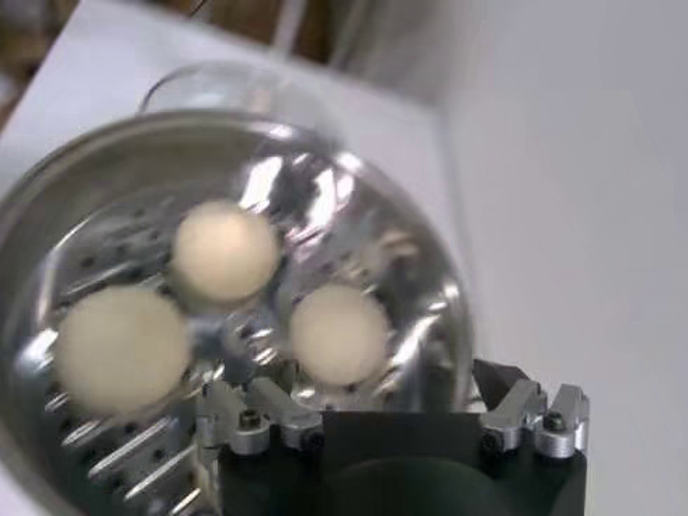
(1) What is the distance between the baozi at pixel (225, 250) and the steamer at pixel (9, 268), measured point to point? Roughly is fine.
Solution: ~5 in
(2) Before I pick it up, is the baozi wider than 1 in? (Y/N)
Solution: Y
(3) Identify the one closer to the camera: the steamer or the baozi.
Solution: the steamer
